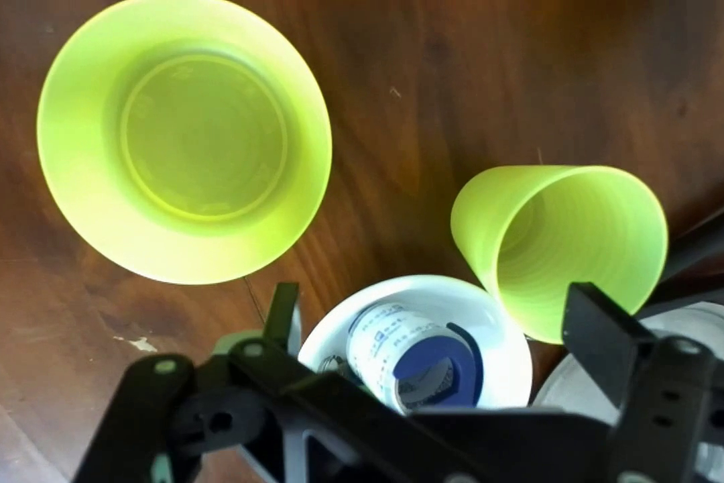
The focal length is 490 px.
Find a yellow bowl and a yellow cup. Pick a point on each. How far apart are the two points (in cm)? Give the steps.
Yellow bowl: at (184, 135), depth ≈ 24.5 cm
Yellow cup: at (556, 225), depth ≈ 26.2 cm
Gap in the image plane ≈ 19.8 cm
Depth gap = 26.2 − 24.5 = 1.7 cm
Straight-line distance = √(gap in the image plane² + depth gap²) = √(19.8² + 1.7²) = 19.9 cm
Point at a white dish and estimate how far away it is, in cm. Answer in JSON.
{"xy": [443, 297], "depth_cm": 25.6}
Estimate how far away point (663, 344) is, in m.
0.117
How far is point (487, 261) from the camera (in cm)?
20.3
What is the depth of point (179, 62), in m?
0.234
